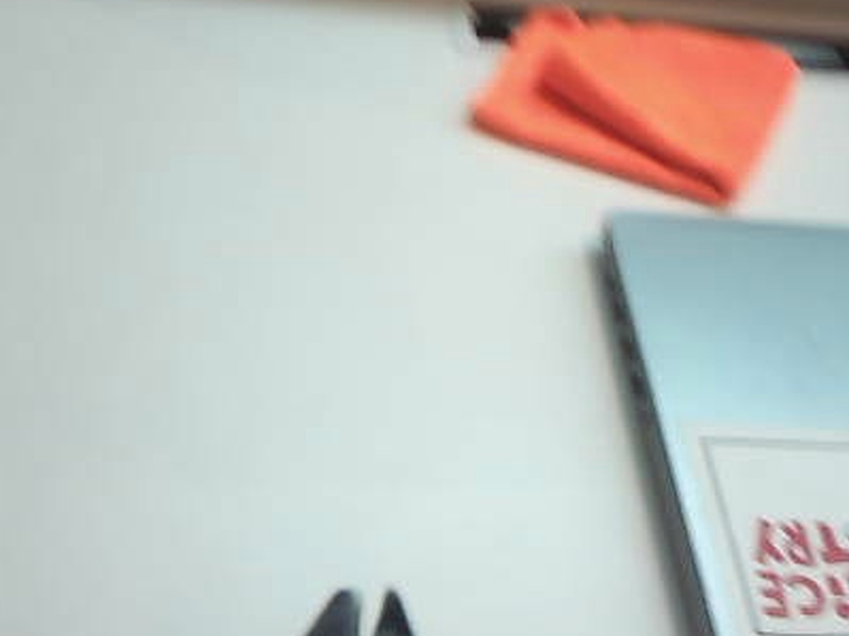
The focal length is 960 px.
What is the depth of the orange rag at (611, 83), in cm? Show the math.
True size ≈ 16.2 cm
Edges: (509, 51), (768, 133)
Apparent size = √((768 - 509)² + (133 - 51)²) = 272 px
Depth = focal length × true size / apparent size = 960 × 16.2 / 272 = 57.2 cm
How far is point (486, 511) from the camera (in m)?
0.350
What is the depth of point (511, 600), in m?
0.325
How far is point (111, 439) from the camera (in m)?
0.353
